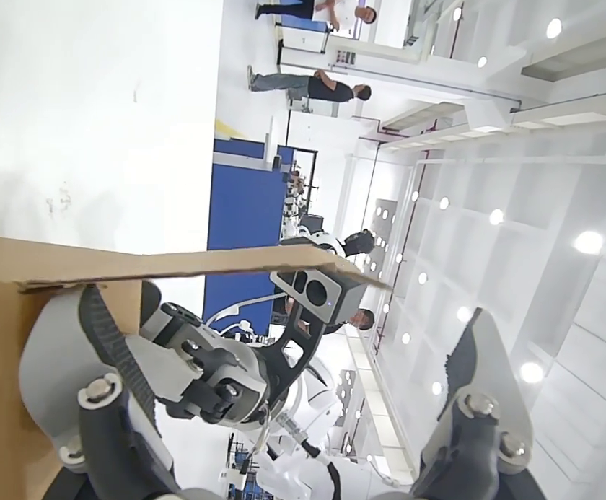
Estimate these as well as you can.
the spot at pixel <550, 242> observed depth - 15.4 feet.
range to the spot at pixel <131, 209> - 1.0 feet.
the spot at pixel <441, 86> ↔ the spot at pixel <506, 70> distance - 2.9 feet.
